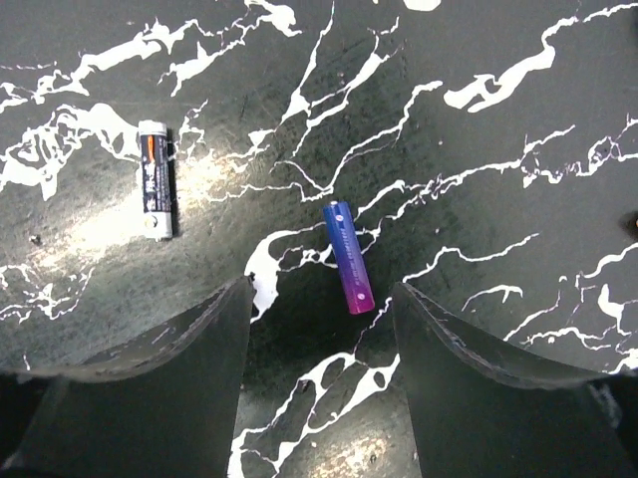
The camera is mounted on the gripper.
<question>In terms of distance from the camera, does pixel (456,448) exceed pixel (553,159)? Reply YES or NO.</question>
<answer>NO.</answer>
<question>What depth would a depth sensor at the camera report for pixel (352,200) in mm? Just the number.</question>
<answer>157</answer>
<question>Any idea how far pixel (423,145) is from pixel (459,420) in mm? Just the number.</question>
<answer>114</answer>
<question>camera-to-pixel (561,76) minus camera-to-pixel (459,420) in mm? Just the number.</question>
<answer>91</answer>
<question>Distance of pixel (423,145) from the lens in mm? Just the number.</question>
<answer>159</answer>
<question>Distance from camera to pixel (332,120): does it exceed 110 mm? Reply YES or NO.</question>
<answer>YES.</answer>
